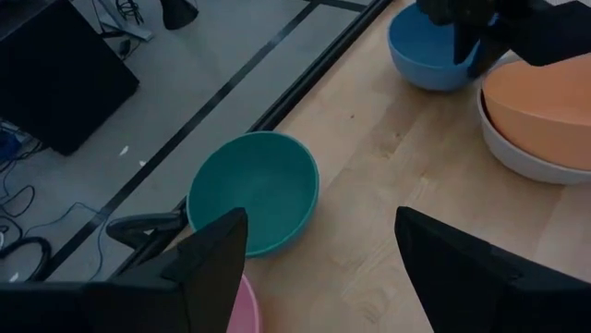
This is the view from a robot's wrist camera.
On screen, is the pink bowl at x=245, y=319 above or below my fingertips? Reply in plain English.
The pink bowl at x=245, y=319 appears below the fingertips in the image.

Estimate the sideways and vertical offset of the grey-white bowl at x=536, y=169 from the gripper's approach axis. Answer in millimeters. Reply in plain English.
The in-plane displacement from the gripper axis to the grey-white bowl at x=536, y=169 amounts to 227 mm right and 45 mm down.

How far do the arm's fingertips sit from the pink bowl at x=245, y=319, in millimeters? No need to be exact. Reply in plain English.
The gap from the gripper tips to the pink bowl at x=245, y=319 is around 241 mm.

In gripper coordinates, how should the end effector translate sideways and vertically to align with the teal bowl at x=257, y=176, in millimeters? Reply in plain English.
The in-plane displacement from the gripper axis to the teal bowl at x=257, y=176 amounts to 67 mm left and 92 mm down.

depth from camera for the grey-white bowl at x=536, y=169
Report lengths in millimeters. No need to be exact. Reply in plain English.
The grey-white bowl at x=536, y=169 lies at roughly 294 mm from the camera.

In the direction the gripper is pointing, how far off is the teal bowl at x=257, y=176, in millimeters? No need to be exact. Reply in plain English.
Only counting the approach direction, the teal bowl at x=257, y=176 is forward of the fingertip plane by 284 mm.

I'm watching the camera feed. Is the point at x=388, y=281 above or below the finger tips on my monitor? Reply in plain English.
The point at x=388, y=281 appears below the finger tips in the picture.

